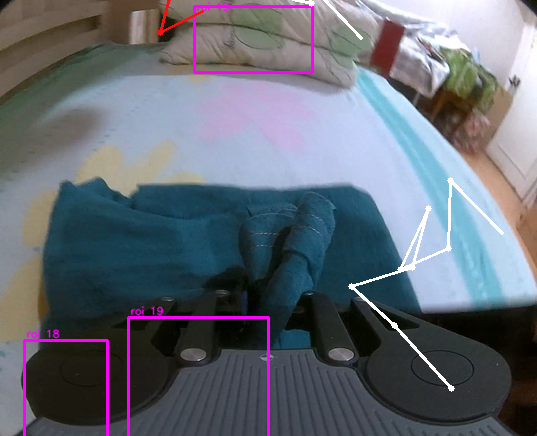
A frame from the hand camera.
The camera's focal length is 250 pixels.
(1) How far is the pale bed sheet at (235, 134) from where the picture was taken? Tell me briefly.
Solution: 35.2 centimeters or so.
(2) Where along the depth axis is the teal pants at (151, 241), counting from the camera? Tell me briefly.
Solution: 17.5 centimeters.
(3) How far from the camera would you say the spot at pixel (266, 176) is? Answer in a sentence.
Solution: It's roughly 29.6 centimeters from the lens.
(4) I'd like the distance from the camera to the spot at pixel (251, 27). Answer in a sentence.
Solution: It's about 50.6 centimeters away.
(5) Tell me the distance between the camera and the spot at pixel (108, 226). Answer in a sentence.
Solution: The spot at pixel (108, 226) sits about 16.9 centimeters away.
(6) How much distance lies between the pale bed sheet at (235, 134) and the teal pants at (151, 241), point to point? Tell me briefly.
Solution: About 23.2 centimeters, straight-line.
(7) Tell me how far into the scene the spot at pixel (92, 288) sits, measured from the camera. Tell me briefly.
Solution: 14.0 centimeters or so.
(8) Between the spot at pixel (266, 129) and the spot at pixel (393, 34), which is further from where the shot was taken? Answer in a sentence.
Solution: It's the spot at pixel (393, 34).
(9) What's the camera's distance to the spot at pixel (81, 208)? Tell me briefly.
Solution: About 16.7 centimeters.
